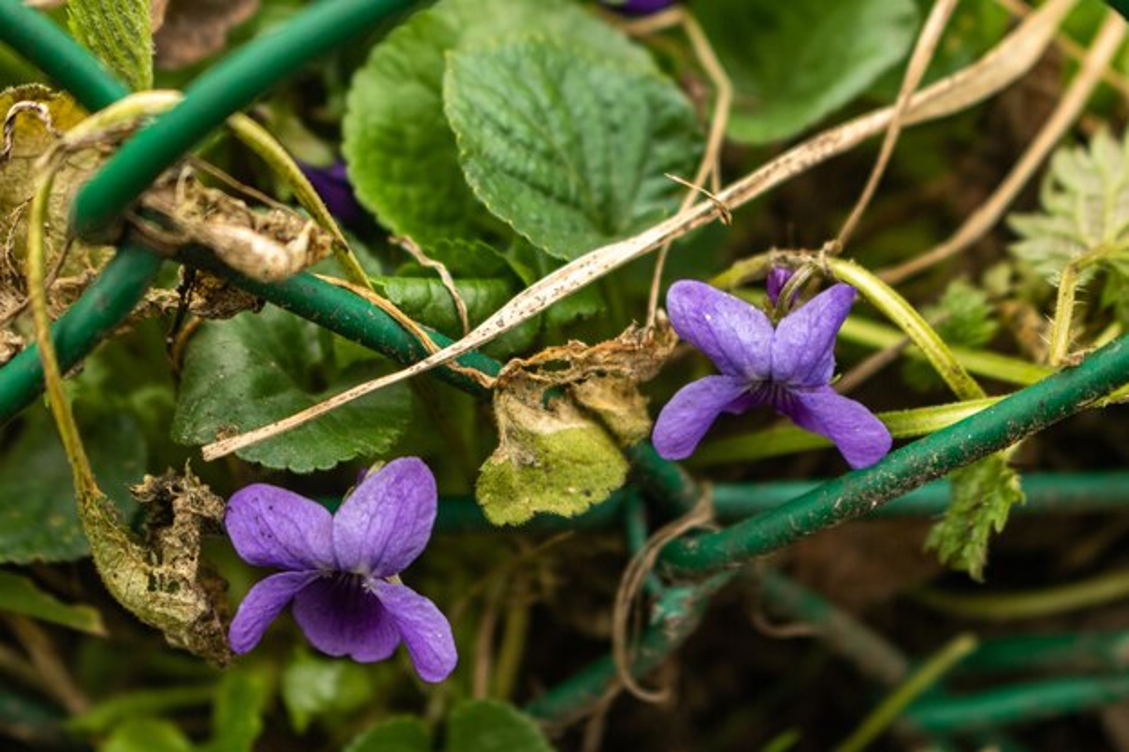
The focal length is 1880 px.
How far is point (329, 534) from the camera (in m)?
0.149
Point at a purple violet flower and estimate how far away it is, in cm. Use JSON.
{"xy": [765, 372], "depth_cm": 15.0}
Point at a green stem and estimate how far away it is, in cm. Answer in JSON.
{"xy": [810, 440], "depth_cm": 17.2}
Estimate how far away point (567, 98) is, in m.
0.181
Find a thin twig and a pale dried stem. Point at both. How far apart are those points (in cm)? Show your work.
Thin twig: pixel (635, 588), depth ≈ 17.1 cm
Pale dried stem: pixel (709, 145), depth ≈ 19.0 cm
Offset across the image ≈ 4.4 cm
Depth offset = 19.0 − 17.1 = 1.9 cm
Straight-line distance = √(offset across the image² + depth offset²) = √(4.4² + 1.9²) = 4.8 cm
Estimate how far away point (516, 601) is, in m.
0.188
